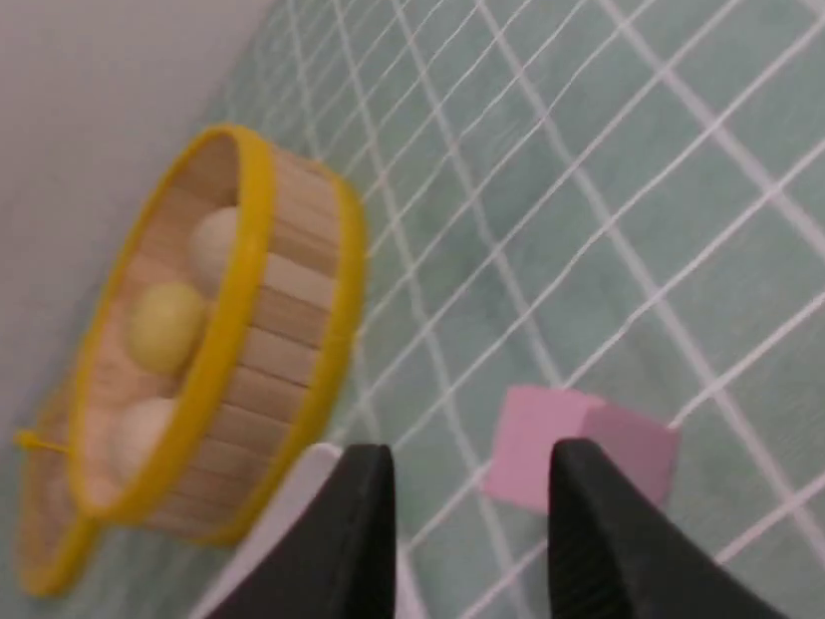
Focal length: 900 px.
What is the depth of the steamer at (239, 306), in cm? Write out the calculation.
Real span ≈ 20.5 cm
Edges: (118, 525), (319, 164)
Span in pixels = √((319 − 118)² + (525 − 164)²) = 413 px
Distance from the camera = focal length × real span ÷ span in pixels = 900 × 20.5 ÷ 413 = 44.7 cm
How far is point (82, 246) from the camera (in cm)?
90.3
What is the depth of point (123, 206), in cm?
88.1
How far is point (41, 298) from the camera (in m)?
0.934
